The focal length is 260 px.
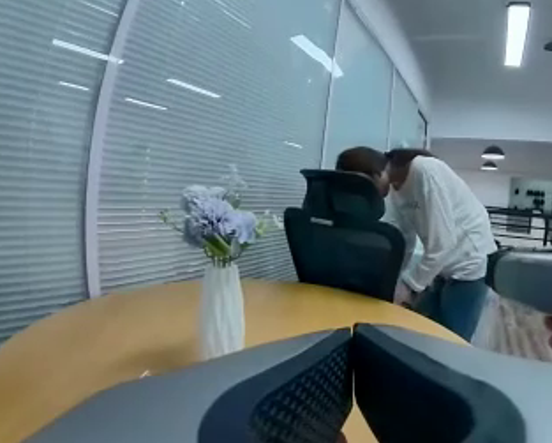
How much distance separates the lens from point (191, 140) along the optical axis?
90.5 centimetres

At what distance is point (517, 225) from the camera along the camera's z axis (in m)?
3.249

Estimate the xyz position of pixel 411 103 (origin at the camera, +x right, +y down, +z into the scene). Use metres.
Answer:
(1.618, -1.473, 2.784)

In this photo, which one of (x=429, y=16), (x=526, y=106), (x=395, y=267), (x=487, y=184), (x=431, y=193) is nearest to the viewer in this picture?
(x=395, y=267)

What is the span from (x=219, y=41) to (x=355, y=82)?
1131 millimetres

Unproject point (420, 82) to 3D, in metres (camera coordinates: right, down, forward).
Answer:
(1.875, -1.909, 2.933)

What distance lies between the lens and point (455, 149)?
12.346 feet

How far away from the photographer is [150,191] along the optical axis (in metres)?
0.839

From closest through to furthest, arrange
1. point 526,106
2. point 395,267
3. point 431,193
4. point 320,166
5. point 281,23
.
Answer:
1. point 395,267
2. point 431,193
3. point 281,23
4. point 320,166
5. point 526,106

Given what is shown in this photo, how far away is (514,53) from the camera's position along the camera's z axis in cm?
184.8

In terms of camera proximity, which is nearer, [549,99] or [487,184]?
[549,99]

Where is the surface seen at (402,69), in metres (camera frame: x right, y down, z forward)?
(1.275, -1.629, 2.327)

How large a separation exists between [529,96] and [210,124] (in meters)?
4.421

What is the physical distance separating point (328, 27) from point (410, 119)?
78.09 inches

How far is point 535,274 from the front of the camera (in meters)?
0.076

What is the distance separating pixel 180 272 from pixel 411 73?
317.2cm

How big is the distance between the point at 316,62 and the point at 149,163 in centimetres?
102.4

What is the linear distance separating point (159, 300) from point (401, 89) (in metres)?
2.826

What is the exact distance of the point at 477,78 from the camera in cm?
290.7

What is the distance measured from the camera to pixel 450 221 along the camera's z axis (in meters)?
0.868

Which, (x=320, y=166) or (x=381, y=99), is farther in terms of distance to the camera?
(x=381, y=99)

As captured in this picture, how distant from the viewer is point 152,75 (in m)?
0.754
